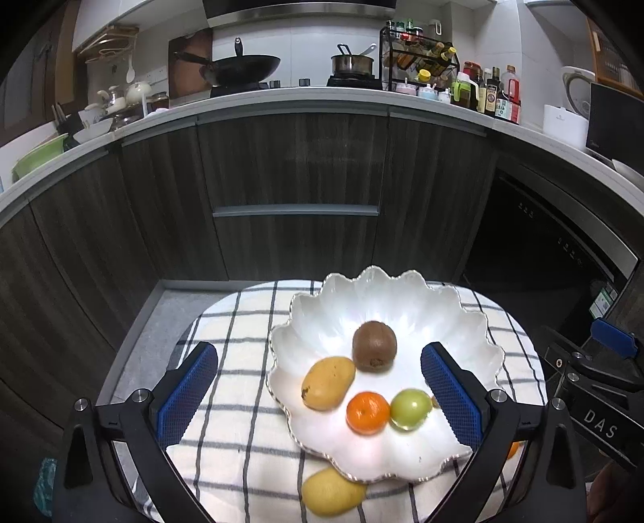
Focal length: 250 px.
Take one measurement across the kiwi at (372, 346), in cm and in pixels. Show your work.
Real size: about 5.6 cm
Edges: (351, 345), (397, 349)
Apparent size = sqrt((397 - 351)^2 + (349 - 345)^2) = 46 px
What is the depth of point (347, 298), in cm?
35.3
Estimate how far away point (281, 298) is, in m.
0.410
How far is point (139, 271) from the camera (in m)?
0.869
